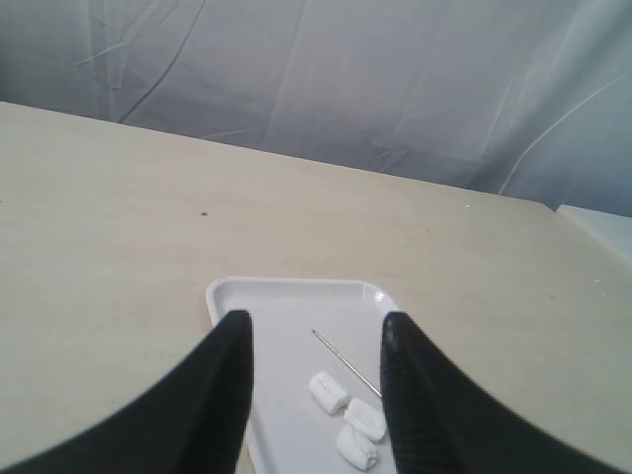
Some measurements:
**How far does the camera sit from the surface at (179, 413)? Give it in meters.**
The depth of the surface at (179, 413) is 0.073m.

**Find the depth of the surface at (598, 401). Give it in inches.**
The surface at (598, 401) lies at roughly 19.1in from the camera.

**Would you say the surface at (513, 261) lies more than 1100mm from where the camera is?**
no

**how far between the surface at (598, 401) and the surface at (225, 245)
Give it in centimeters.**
The estimated distance from the surface at (225, 245) to the surface at (598, 401) is 40.1cm.

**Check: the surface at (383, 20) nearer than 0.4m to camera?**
no

